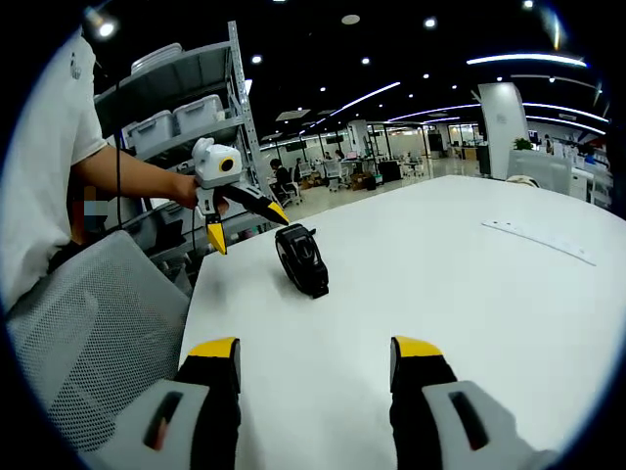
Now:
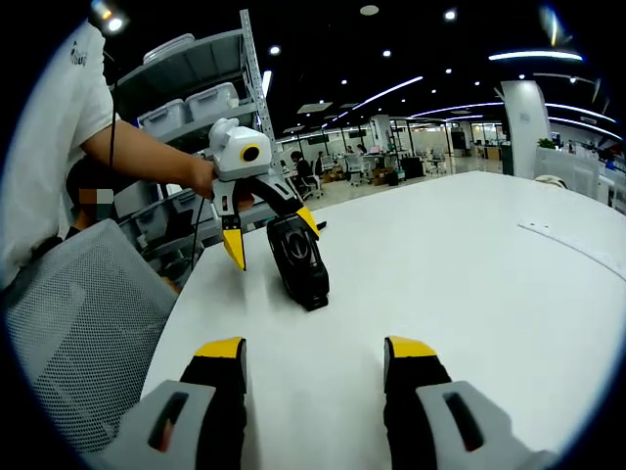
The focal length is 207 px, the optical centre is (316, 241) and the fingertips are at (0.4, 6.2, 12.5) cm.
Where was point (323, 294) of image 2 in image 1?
[324, 285]
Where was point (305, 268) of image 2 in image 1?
[310, 266]
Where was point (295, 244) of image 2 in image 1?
[303, 247]
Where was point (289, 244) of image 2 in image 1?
[297, 247]
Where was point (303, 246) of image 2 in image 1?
[309, 249]
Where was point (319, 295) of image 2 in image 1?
[322, 285]
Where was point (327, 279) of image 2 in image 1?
[326, 273]
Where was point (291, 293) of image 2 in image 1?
[300, 286]
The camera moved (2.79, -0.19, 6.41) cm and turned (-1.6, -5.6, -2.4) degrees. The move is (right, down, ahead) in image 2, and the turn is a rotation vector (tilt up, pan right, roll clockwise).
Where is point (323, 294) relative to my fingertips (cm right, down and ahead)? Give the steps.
Match in image 1: (324, 285)
Lens distortion: small
Without the rotation = (324, 285) rotated by (1.6, 5.6, 2.4) degrees = (343, 280)
Disparity in x = 343 - 323 = 20 px
Pixels from centre = 343 - 316 = 27 px
Depth = (focal length * move right - pixels from centre * move ahead) / disparity = (207 * 2.79 - 27 * 6.41) / 20 = (577.53 - 173.07) / 20 = 404.46 / 20 = 20.2 cm
Right of the camera = (x - centre x) * depth / focal length = (323 - 316) * 20.2 / 207 = 0.7 cm
Down from the camera = (y - centre y) * depth / focal length = (294 - 241) * 20.2 / 207 = 5.2 cm
Offset = (right, down, depth) - fingertips = (0.7, 5.2, 20.2) - (0.4, 6.2, 12.5) = (0.3, -1.0, 7.7) cm
Would the fingertips close on that exact spot? no
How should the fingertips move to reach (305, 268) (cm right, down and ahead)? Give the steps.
Match in image 1: (310, 266)
Lens distortion: small
Without the rotation = (310, 266) rotated by (1.6, 5.6, 2.4) degrees = (329, 260)
Disparity in x = 329 - 305 = 24 px
Pixels from centre = 329 - 316 = 13 px
Depth = (focal length * move right - pixels from centre * move ahead) / disparity = (207 * 2.79 - 13 * 6.41) / 24 = (577.53 - 83.33) / 24 = 494.2 / 24 = 20.6 cm
Right of the camera = (x - centre x) * depth / focal length = (305 - 316) * 20.6 / 207 = -1.1 cm
Down from the camera = (y - centre y) * depth / focal length = (268 - 241) * 20.6 / 207 = 2.7 cm
Offset = (right, down, depth) - fingertips = (-1.1, 2.7, 20.6) - (0.4, 6.2, 12.5) = (-1.5, -3.5, 8.1) cm
Would the fingertips close on that exact spot? no
